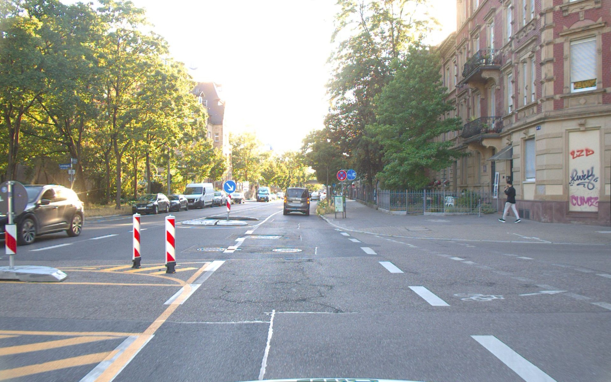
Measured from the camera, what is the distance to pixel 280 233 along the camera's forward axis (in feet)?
63.6

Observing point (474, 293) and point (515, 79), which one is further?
point (515, 79)

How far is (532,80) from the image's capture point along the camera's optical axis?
78.9 feet

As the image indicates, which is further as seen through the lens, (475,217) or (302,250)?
(475,217)

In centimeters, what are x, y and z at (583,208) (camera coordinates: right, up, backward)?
(1123, -83, -2118)

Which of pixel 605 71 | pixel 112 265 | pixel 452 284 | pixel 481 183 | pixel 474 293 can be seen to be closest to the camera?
pixel 474 293

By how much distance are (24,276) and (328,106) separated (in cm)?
3856

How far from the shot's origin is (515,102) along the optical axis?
25780 millimetres

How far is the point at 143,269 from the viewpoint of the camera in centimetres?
1000

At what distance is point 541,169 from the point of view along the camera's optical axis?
22551 mm

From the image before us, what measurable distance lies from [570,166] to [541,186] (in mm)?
1585

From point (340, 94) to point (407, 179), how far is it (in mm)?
11981

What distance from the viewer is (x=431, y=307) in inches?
270

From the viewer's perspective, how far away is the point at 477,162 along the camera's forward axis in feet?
110

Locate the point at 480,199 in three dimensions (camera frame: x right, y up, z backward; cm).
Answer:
(947, -62, -2866)

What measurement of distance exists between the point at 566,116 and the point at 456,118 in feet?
38.3

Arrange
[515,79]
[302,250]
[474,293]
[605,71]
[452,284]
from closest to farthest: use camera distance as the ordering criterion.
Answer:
[474,293] → [452,284] → [302,250] → [605,71] → [515,79]

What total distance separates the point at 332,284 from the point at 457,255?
4979 millimetres

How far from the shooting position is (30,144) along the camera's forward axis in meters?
39.6

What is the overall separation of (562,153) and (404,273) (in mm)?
15141

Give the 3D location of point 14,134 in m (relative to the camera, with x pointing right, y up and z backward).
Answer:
(-17.94, 3.08, -31.14)

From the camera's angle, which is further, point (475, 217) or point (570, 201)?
point (475, 217)

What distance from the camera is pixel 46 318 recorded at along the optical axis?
6206 millimetres
